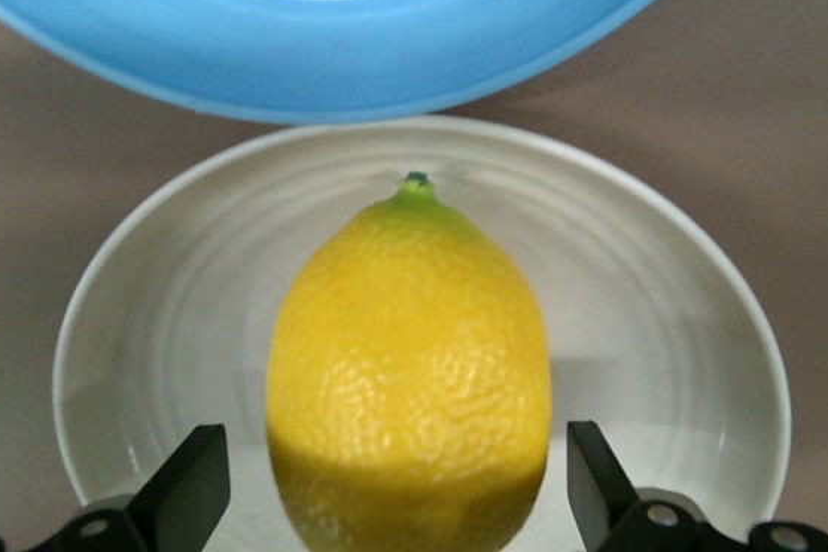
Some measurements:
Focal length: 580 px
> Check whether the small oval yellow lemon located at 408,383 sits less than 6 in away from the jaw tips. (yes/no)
Yes
